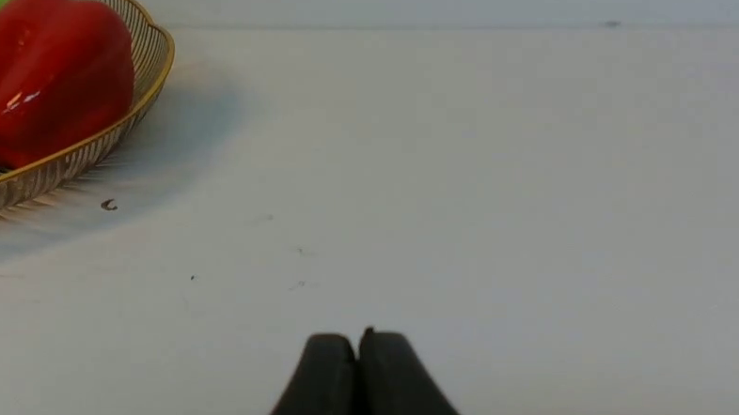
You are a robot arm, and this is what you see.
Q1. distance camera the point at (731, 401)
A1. 29.2 centimeters or so.

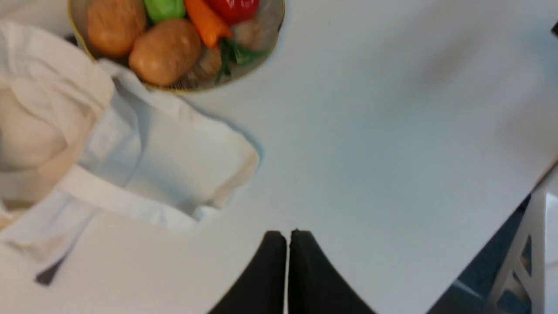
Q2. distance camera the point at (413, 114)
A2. 51.0 centimeters or so.

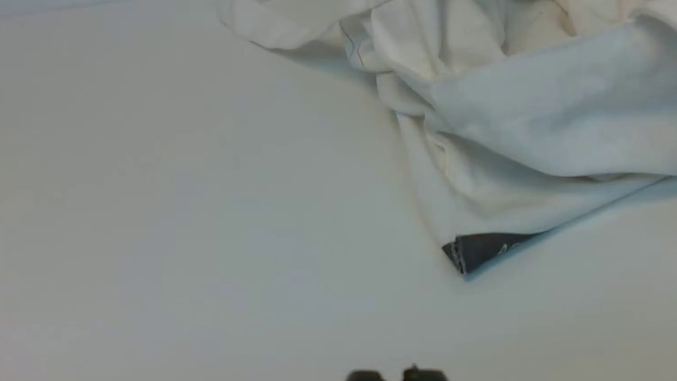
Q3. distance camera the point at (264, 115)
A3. 42.8 centimeters or so.

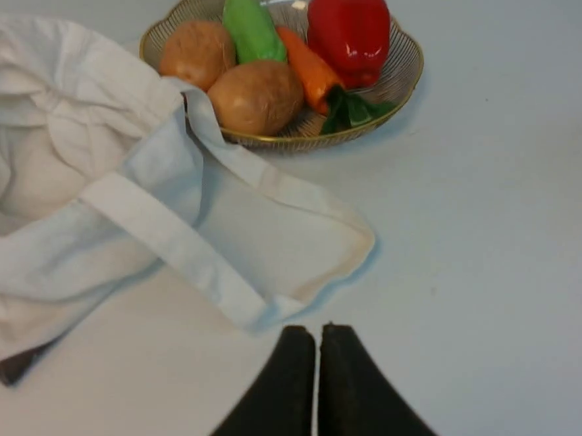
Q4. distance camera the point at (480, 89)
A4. 58.4 centimeters or so.

